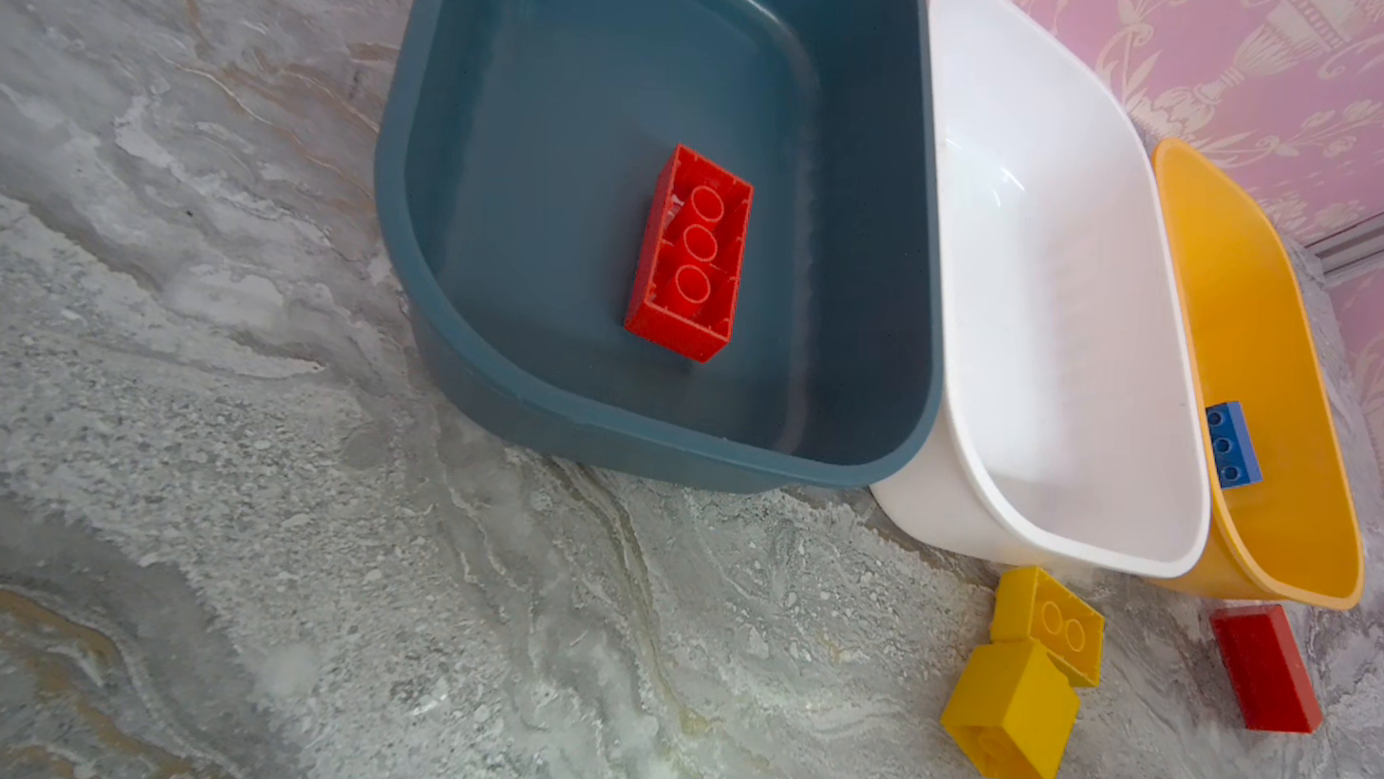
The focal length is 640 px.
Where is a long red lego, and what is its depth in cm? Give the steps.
Pixel: (688, 277)
Endpoints: (672, 350), (715, 165)
Apparent size = √((715 − 672)² + (350 − 165)²) = 190 px
Actual size ≈ 6.9 cm
Distance from the camera = focal length × actual size / apparent size = 640 × 6.9 / 190 = 23.2 cm
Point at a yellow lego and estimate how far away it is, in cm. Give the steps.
Pixel: (1042, 614)
Endpoints: (996, 594), (1101, 651)
Apparent size = √((1101 − 996)² + (651 − 594)²) = 119 px
Actual size ≈ 5.3 cm
Distance from the camera = focal length × actual size / apparent size = 640 × 5.3 / 119 = 28.5 cm
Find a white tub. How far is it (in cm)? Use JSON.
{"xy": [1056, 467], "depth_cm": 33.3}
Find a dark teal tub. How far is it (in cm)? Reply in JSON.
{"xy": [619, 32], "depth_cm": 25.4}
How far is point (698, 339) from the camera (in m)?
0.215
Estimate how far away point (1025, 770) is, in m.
0.242
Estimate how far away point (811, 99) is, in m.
0.298
